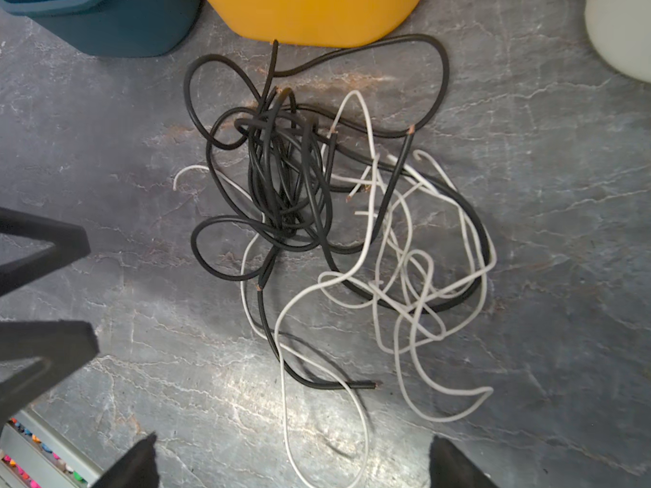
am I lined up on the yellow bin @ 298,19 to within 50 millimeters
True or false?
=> false
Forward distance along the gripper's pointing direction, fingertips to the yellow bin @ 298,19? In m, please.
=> 0.16 meters
